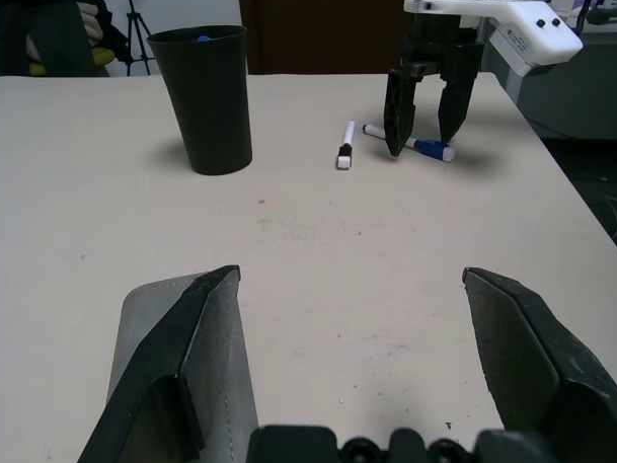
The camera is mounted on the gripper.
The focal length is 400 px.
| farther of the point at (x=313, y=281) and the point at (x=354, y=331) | The point at (x=313, y=281). |
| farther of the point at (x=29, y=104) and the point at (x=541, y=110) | The point at (x=541, y=110). |
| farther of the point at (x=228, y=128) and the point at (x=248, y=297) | The point at (x=228, y=128). |
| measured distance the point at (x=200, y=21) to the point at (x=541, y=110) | 168.3 cm. |
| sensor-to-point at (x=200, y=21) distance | 199.9 cm. |
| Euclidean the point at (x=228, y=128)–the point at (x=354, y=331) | 21.6 cm. |
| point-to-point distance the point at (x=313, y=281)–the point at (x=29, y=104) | 61.0 cm. |
